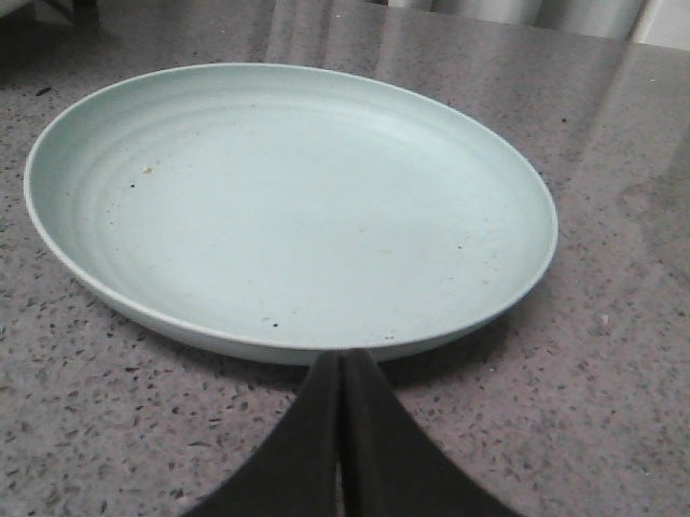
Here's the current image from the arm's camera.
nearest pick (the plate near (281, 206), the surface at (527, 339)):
the surface at (527, 339)
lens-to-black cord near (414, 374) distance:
not in this picture
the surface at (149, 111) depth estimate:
10.0 in
